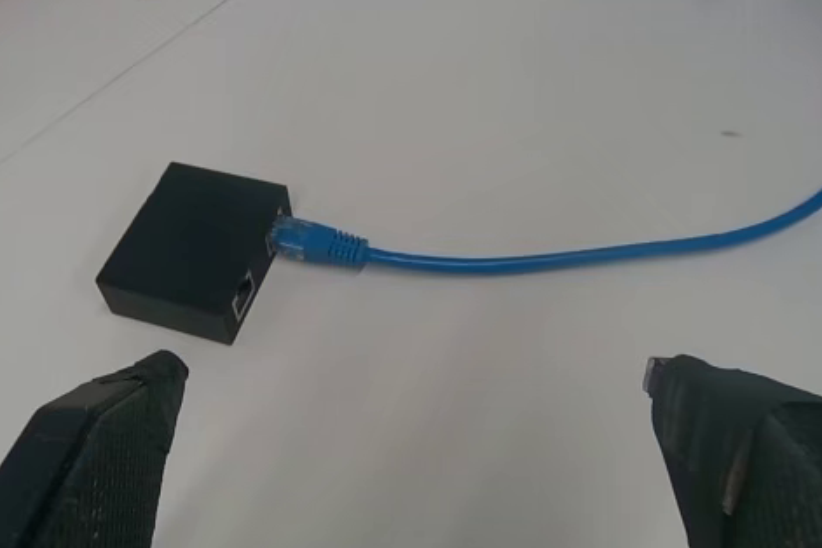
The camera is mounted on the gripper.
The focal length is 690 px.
For the small black box at pixel column 187, row 266, the width is 4.6 cm.
Measured from the camera, the small black box at pixel column 187, row 266 is 20.7 cm away.
